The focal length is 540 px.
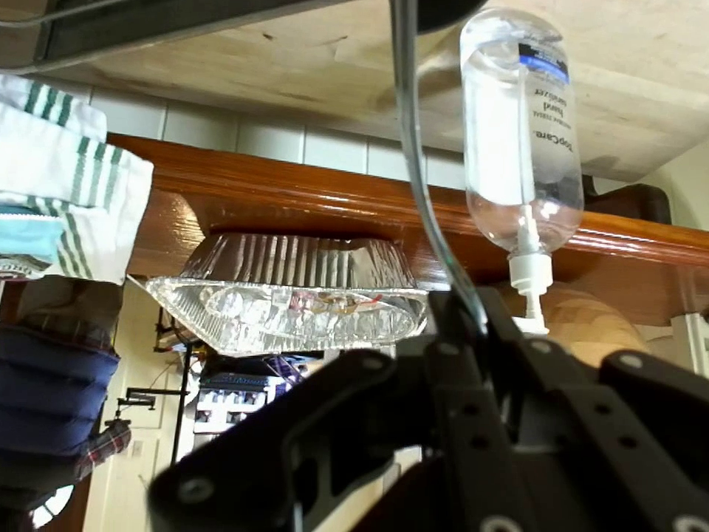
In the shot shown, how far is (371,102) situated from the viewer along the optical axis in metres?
0.582

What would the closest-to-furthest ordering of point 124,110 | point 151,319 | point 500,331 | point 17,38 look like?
point 500,331 → point 17,38 → point 124,110 → point 151,319

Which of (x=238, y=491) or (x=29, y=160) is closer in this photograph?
(x=238, y=491)

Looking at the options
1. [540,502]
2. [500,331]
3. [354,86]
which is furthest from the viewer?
[354,86]

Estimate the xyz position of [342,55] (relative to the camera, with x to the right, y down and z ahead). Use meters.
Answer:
(-0.011, -0.199, 0.512)

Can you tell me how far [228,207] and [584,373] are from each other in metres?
0.393

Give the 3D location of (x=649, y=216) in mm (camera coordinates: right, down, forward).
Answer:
(317, -53, 578)

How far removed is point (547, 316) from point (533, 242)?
160 millimetres

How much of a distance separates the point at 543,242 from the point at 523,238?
0.016 meters

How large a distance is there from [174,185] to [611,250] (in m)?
0.424

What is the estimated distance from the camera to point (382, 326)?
0.653m

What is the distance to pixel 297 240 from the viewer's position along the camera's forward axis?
1.625ft

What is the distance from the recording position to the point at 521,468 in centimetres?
8.7

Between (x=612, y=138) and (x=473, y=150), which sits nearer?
(x=473, y=150)

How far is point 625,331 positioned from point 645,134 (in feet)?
0.784

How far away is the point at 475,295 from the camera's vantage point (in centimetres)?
15.3

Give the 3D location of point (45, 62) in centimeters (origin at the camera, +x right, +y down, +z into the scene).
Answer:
(-19.8, -13.0, 35.1)

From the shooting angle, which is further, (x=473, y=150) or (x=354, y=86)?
(x=354, y=86)

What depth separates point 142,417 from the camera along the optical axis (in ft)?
10.319

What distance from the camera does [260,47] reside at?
0.505m

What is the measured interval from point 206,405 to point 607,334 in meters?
2.849

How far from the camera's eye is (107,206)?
0.449 metres

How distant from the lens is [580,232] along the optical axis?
535 mm
